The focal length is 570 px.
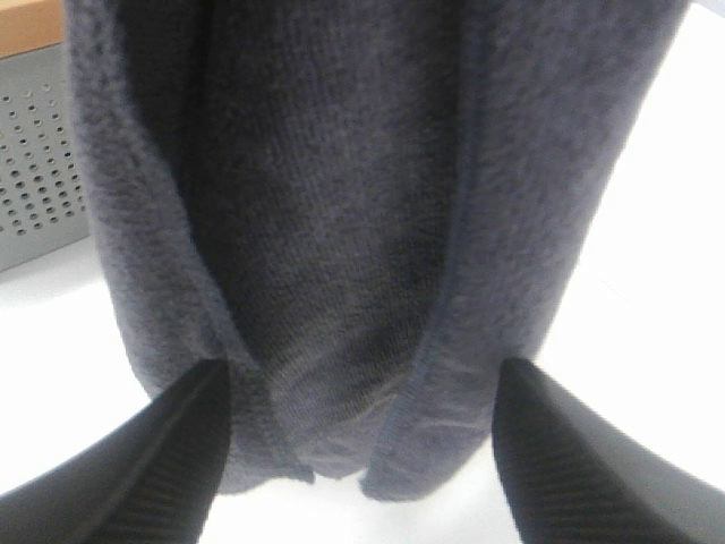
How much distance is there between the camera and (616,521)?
0.070 metres

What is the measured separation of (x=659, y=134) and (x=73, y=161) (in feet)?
1.851

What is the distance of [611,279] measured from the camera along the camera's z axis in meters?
0.478

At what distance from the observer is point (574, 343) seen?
1.421 ft

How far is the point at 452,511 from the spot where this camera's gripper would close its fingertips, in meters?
0.263

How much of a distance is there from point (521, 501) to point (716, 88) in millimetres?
722

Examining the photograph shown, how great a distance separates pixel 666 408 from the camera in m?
0.416

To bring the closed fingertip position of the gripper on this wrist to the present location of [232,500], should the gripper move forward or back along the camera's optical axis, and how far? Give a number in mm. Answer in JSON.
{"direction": "forward", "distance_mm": 204}

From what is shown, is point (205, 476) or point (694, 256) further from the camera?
point (694, 256)

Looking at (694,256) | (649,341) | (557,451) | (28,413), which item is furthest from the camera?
(694,256)

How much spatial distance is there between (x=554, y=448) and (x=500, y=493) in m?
0.298

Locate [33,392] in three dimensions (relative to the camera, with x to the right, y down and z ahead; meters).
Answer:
(-0.194, 0.083, 0.338)

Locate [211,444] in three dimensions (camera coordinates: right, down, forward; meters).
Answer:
(-0.028, 0.035, 0.104)

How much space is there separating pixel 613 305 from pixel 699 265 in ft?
0.362

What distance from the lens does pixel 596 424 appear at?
9.1 centimetres

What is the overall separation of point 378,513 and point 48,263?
10.60 inches

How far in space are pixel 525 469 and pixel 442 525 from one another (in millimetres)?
267

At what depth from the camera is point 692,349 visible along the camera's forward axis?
45.1 centimetres

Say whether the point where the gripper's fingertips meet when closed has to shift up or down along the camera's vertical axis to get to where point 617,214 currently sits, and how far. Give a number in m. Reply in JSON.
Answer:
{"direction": "up", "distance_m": 0.066}

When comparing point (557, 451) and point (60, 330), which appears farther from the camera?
point (60, 330)

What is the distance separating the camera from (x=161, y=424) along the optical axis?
0.088 metres

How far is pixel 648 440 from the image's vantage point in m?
0.399

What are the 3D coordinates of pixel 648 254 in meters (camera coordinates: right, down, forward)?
(0.252, 0.002, 0.504)

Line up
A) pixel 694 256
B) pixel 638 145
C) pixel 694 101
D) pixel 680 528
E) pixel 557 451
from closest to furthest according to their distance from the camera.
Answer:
1. pixel 680 528
2. pixel 557 451
3. pixel 694 256
4. pixel 638 145
5. pixel 694 101

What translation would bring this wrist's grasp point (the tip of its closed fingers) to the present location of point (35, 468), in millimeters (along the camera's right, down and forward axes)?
(-180, 88, 194)

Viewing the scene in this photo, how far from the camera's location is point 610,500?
0.072 meters

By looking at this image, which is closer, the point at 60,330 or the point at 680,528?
the point at 680,528
